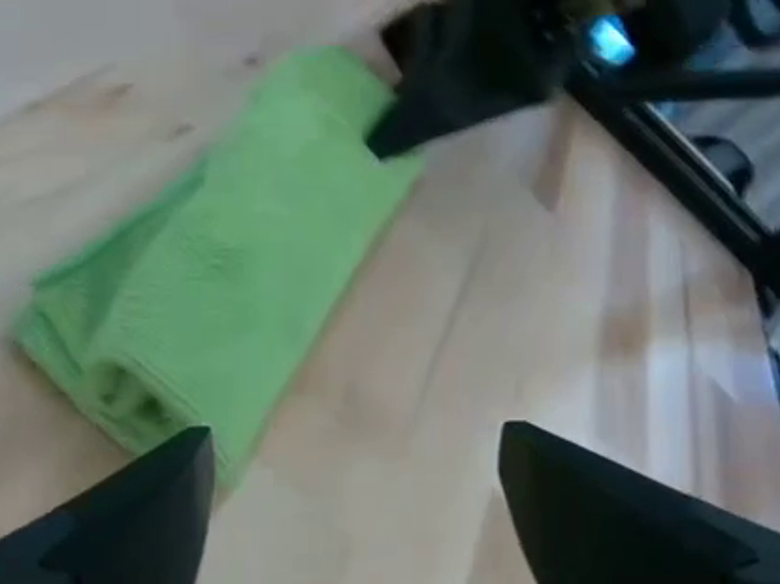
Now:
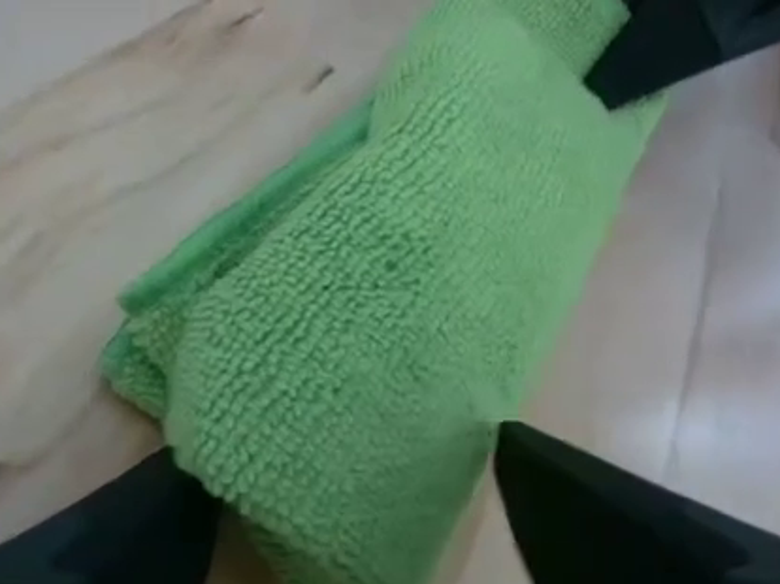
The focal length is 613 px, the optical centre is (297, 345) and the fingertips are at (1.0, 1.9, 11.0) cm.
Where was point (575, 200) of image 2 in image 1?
[346, 225]
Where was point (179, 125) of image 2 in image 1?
[74, 159]
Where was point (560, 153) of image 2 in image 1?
[334, 194]
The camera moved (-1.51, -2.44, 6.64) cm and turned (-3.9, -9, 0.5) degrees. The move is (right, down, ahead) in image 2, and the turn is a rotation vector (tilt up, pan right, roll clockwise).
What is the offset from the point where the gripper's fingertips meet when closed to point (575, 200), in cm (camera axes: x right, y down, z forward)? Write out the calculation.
In image 1: (346, 225)
Lens distortion: small
With the camera's turn undone = (346, 225) rotated by (3.9, 9, -0.5) degrees = (445, 176)
Disparity in x = 445 - 575 = -130 px
Pixels from centre = 445 - 297 = 148 px
Depth = (focal length · move right - pixels from centre · move ahead) / disparity = (613 · (-1.51) - 148 · 6.64) / (-130) = (-925.63 - 982.72) / (-130) = -1908.35 / (-130) = 14.7 cm
Right of the camera = (x - centre x) · depth / focal length = (575 - 297) · 14.7 / 613 = 6.7 cm
Down from the camera = (y - centre y) · depth / focal length = (200 - 345) · 14.7 / 613 = -3.5 cm
From the fingertips = (right, down, depth) - fingertips = (6.7, -3.5, 14.7) - (1.0, 1.9, 11.0) = (5.7, -5.4, 3.7) cm
If I closed now, would that point be between the fingertips? no
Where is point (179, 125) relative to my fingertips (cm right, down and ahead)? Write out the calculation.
In image 1: (74, 159)
Lens distortion: small
With the camera's turn undone = (74, 159) rotated by (3.9, 9, -0.5) degrees = (173, 123)
Disparity in x = 173 - 179 = -6 px, too small to triangulate
Depth ≈ 13.9 cm
Right of the camera = (x - centre x) · depth / focal length = (179 - 297) · 13.9 / 613 = -2.7 cm
Down from the camera = (y - centre y) · depth / focal length = (125 - 345) · 13.9 / 613 = -5.0 cm
From the fingertips = (right, down, depth) - fingertips = (-2.7, -5.0, 13.9) - (1.0, 1.9, 11.0) = (-3.7, -6.9, 2.9) cm
If I closed now, would that point be between the fingertips? no
